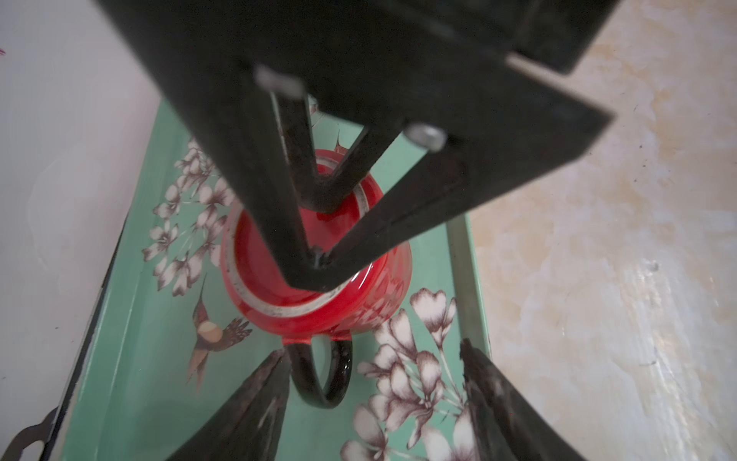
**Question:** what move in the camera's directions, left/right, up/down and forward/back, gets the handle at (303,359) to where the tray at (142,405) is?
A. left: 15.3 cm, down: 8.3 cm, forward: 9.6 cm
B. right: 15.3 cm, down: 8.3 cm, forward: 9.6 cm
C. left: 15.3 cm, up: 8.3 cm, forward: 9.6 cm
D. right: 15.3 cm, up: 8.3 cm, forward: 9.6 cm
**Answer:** A

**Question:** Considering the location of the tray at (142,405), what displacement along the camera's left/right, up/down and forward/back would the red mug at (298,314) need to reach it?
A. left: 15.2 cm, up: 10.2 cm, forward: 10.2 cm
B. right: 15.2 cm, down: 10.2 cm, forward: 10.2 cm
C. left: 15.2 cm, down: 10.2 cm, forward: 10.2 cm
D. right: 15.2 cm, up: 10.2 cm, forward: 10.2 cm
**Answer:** C

